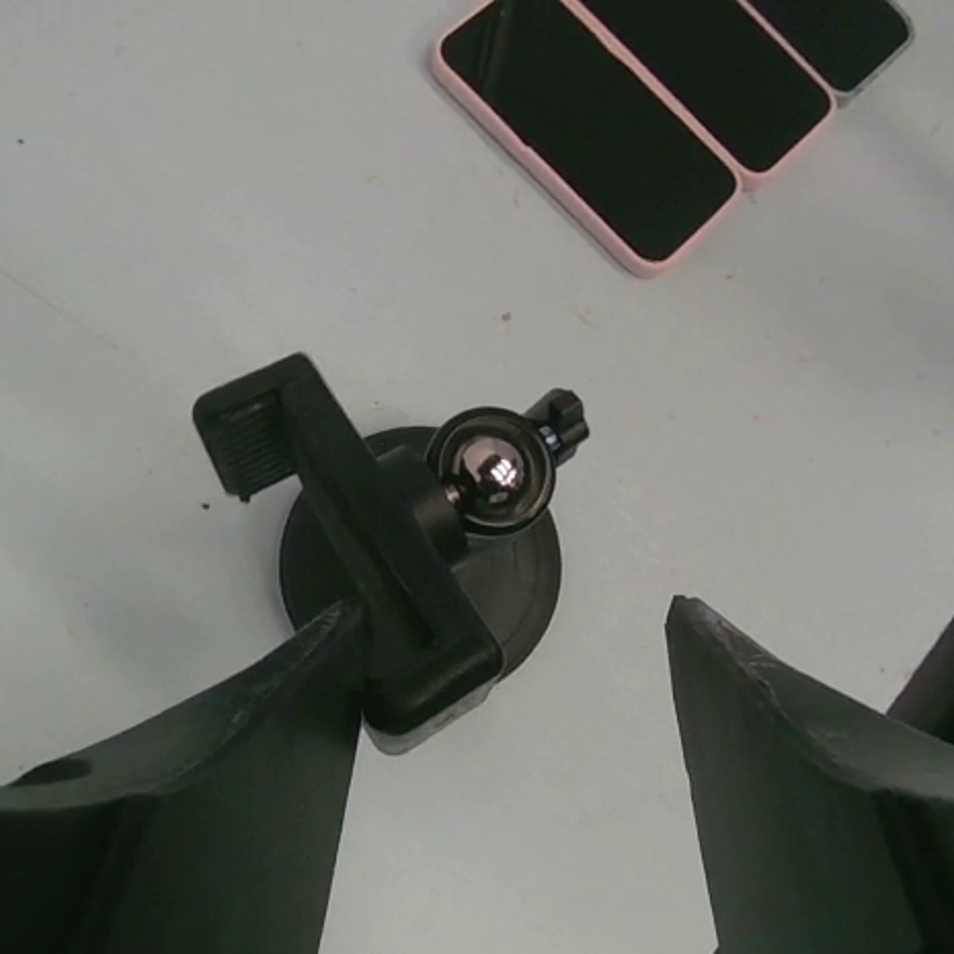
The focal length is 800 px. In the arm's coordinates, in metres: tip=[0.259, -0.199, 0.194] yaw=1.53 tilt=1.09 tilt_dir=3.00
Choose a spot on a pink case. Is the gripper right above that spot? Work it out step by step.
Pink case: at (645, 267)
Going straight down, the gripper lands at: (445, 632)
Offset right in the image ≈ 0.089 m
Offset up in the image ≈ 0.167 m
Image right, in the arm's axes = (cos(yaw), sin(yaw)) = (cos(1.53), sin(1.53)) = (0.041, 0.999)
Image up, in the arm's axes = (-sin(yaw), cos(yaw)) = (-0.999, 0.041)
Move = offset right × image right + offset up × image up = 0.089 × (0.041, 0.999) + 0.167 × (-0.999, 0.041) = (-0.163, 0.096) m
Goal = tip + move = (0.259, -0.199) + (-0.163, 0.096) = (0.096, -0.103) m
Length of the move = √((-0.163)² + 0.096²) = 0.189 m
Lined up (within 0.02 m)? 0.189 ≥ 0.02, so no
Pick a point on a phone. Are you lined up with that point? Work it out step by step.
Phone: at (573, 111)
Going straight down, the gripper lands at: (445, 632)
Offset right in the image ≈ 0.055 m
Offset up in the image ≈ 0.242 m
Image right, in the arm's axes = (cos(yaw), sin(yaw)) = (cos(1.53), sin(1.53)) = (0.041, 0.999)
Image up, in the arm's axes = (-sin(yaw), cos(yaw)) = (-0.999, 0.041)
Move = offset right × image right + offset up × image up = 0.055 × (0.041, 0.999) + 0.242 × (-0.999, 0.041) = (-0.240, 0.065) m
Goal = tip + move = (0.259, -0.199) + (-0.240, 0.065) = (0.019, -0.134) m
Length of the move = √((-0.240)² + 0.065²) = 0.249 m
Lined up (within 0.02 m)? 0.249 ≥ 0.02, so no
